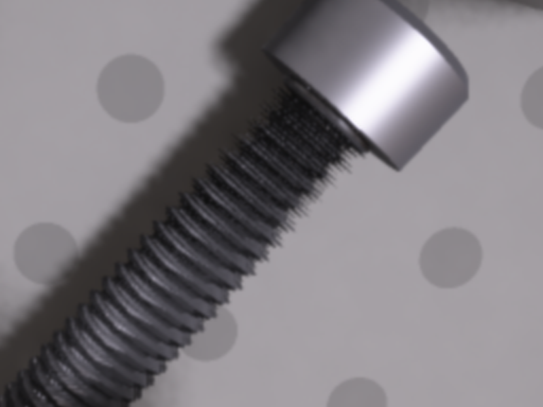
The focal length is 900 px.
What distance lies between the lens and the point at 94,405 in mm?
150

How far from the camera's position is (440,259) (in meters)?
0.18

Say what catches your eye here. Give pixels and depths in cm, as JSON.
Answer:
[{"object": "bolt", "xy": [200, 251], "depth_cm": 14.9}]

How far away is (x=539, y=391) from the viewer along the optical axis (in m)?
0.19

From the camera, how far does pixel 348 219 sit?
0.18 metres

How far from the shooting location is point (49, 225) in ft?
0.55
